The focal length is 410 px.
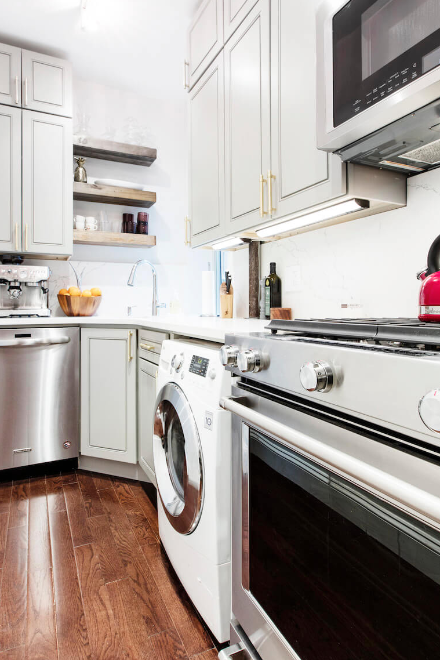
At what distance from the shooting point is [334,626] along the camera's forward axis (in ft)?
2.42

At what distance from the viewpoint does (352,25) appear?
3.60 ft

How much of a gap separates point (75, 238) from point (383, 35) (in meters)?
2.38

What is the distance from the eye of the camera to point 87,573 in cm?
157

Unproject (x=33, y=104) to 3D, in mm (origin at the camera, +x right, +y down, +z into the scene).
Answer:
(-1245, -1509, 2652)

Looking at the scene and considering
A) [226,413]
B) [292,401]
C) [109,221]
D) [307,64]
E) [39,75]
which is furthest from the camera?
[109,221]

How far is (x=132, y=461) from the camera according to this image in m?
2.32

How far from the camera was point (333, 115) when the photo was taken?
1.17 meters

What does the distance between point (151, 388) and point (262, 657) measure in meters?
1.27

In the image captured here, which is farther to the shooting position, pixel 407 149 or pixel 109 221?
pixel 109 221

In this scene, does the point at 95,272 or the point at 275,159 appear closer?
the point at 275,159

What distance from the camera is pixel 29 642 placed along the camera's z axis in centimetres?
126

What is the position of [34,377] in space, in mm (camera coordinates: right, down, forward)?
(-1089, 275, 2421)

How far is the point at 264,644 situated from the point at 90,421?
1.76 meters

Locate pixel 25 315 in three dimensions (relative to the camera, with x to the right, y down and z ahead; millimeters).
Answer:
(-1274, -102, 2681)

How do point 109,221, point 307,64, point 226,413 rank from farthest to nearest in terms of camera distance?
point 109,221 → point 307,64 → point 226,413

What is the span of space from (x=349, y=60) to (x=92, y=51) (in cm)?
236

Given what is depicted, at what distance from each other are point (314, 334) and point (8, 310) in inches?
89.8

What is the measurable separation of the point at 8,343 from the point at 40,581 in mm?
1262

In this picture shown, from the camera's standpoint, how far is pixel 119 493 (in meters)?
2.25

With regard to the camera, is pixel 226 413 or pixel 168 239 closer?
pixel 226 413

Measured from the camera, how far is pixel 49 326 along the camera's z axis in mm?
2440

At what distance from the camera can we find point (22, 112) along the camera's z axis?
262cm
